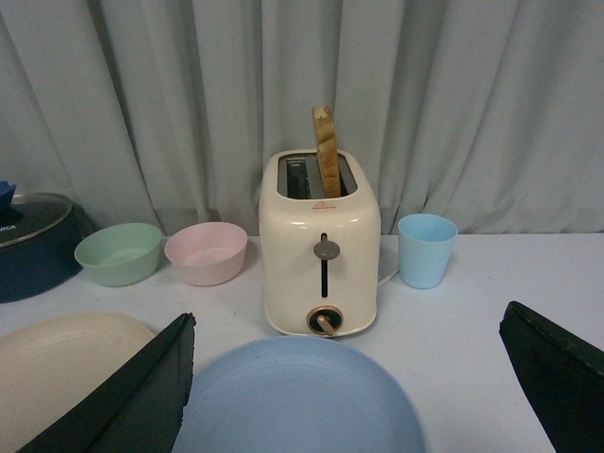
Input: how long is the light blue cup
[centimeters] Leave out the unit.
Output: 10.0
Input: Width across the light blue cup, please. [centimeters] Leave out the unit.
Output: 6.5
Input: Which sits further from the lens, the light blue cup or the blue plate located at x=281, y=394?
Output: light blue cup
Input: Give an estimate of the distance between the blue plate located at x=281, y=394 and the beige plate located at x=58, y=359. [centimeters] Leave out the unit.
Output: 25.4
